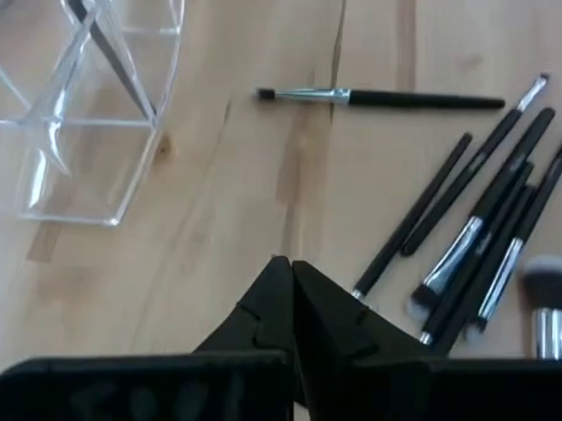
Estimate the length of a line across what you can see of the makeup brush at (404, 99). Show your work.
Real size ≈ 13.3 cm
Endpoints: (254, 91), (503, 105)
Size in pixels = √((503 − 254)² + (105 − 91)²) = 249 px
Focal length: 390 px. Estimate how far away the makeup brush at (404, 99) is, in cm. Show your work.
Depth = focal length × real size ÷ size in pixels = 390 × 13.3 ÷ 249 = 20.8 cm
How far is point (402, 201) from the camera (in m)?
0.18
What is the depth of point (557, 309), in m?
0.16
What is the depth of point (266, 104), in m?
0.21
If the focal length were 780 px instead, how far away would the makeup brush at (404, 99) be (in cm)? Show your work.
Depth = focal length × real size ÷ size in pixels = 780 × 13.3 ÷ 249 = 41.7 cm
